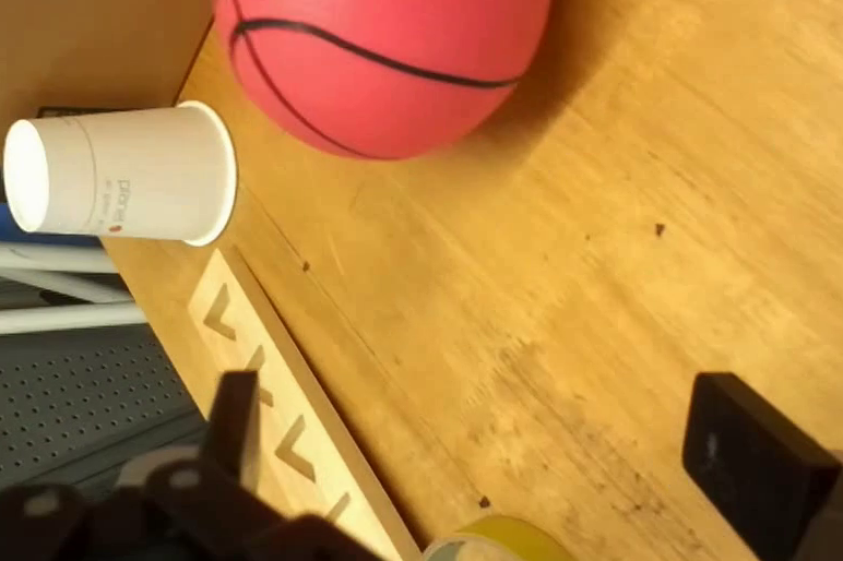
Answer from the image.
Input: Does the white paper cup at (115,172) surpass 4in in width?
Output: No
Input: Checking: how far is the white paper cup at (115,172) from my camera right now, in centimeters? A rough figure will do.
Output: About 43cm.
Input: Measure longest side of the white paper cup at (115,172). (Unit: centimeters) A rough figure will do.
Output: around 13cm
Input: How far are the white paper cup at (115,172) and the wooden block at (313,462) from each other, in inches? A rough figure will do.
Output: Close to 7in.
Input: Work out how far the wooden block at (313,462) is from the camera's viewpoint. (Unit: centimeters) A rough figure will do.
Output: That's 41cm.
